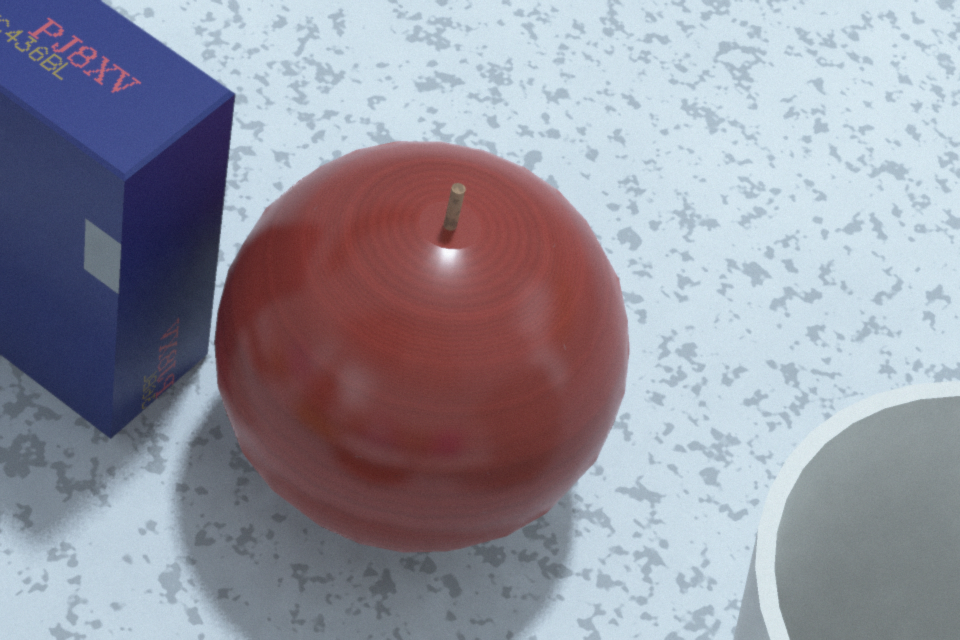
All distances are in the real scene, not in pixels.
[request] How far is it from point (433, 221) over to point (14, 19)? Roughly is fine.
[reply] Approx. 8 centimeters.
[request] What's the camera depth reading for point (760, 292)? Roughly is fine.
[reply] Approx. 51 centimeters.
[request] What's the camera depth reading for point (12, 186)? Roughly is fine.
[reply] Approx. 42 centimeters.
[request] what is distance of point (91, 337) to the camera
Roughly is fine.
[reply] Approx. 44 centimeters.
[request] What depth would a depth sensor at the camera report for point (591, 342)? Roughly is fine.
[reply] Approx. 42 centimeters.
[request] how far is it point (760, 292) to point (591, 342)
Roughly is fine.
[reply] Approx. 10 centimeters.
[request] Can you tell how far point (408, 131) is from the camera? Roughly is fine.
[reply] Approx. 52 centimeters.
